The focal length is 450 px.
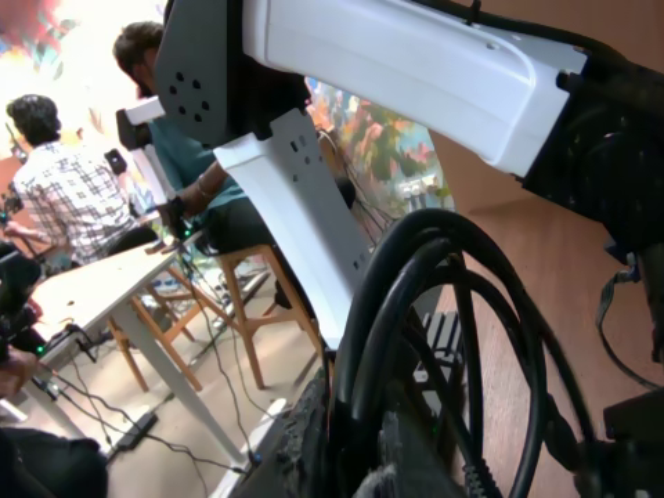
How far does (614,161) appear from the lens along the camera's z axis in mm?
193

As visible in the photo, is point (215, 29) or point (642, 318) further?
point (642, 318)

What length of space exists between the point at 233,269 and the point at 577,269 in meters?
1.616

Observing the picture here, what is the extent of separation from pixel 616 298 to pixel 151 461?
6.849ft

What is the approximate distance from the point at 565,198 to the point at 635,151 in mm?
37

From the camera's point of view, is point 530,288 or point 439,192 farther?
point 439,192

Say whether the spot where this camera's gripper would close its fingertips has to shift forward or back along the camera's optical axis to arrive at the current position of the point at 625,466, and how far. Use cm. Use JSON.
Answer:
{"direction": "forward", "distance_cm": 7.1}

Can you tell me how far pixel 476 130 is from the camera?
22.5 centimetres

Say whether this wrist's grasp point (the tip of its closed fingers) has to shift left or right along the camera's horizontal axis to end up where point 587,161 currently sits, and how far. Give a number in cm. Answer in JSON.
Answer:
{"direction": "right", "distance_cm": 11.2}

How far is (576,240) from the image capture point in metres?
0.663

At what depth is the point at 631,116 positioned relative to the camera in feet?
0.609

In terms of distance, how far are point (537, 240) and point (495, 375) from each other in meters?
0.297

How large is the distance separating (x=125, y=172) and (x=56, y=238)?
0.504m

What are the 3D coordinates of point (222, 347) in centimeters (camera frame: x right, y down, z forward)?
(-63.4, 57.4, 264.7)

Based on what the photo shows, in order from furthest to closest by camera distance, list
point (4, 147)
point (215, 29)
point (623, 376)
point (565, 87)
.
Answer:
point (4, 147) → point (623, 376) → point (215, 29) → point (565, 87)

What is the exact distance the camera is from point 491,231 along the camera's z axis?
0.799 metres

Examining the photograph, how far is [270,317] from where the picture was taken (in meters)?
1.964

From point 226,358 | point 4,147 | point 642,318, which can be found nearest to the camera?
point 642,318

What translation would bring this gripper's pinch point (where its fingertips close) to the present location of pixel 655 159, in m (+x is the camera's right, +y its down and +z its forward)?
(0.136, -0.073, 0.092)

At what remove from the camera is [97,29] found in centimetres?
270.9

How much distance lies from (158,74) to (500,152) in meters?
0.219

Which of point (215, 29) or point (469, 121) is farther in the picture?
point (215, 29)

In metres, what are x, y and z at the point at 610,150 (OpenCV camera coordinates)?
(0.124, -0.044, 0.192)

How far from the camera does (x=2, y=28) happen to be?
3024mm

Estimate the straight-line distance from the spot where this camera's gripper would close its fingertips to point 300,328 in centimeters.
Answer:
240.6

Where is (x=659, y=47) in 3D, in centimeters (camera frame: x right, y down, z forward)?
(50.3, -31.0, 65.6)

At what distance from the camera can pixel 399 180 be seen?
2.718 metres
